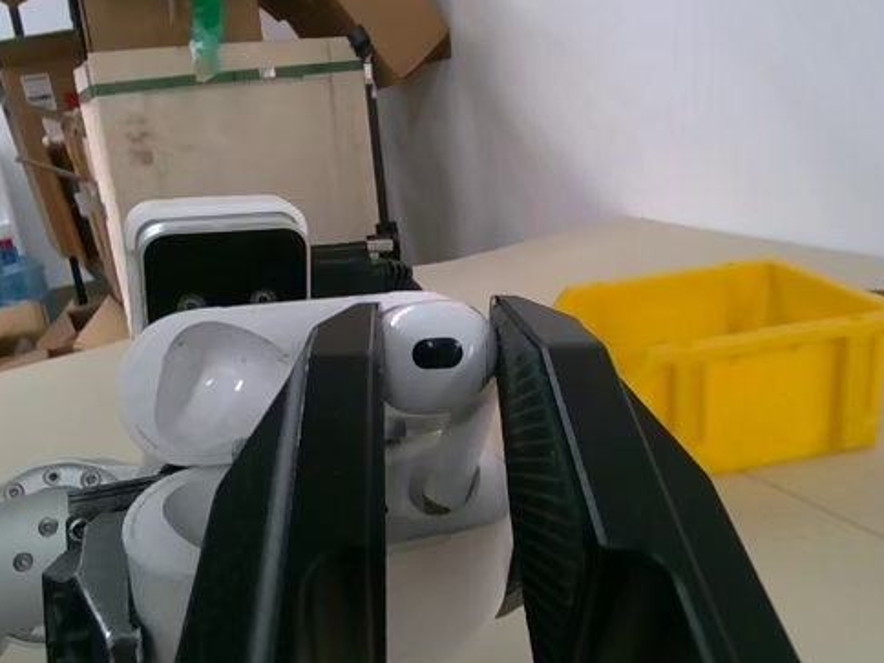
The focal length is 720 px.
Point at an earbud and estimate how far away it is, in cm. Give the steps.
Position in the image: (433, 360)
Endpoints: (439, 300), (439, 510)
Apparent size = 510 - 300 = 210 px
True size: about 2.9 cm
Depth = focal length * true size / apparent size = 720 * 2.9 / 210 = 9.9 cm
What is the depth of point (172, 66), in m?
0.94
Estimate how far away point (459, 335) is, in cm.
9.3
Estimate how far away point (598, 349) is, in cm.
7.7
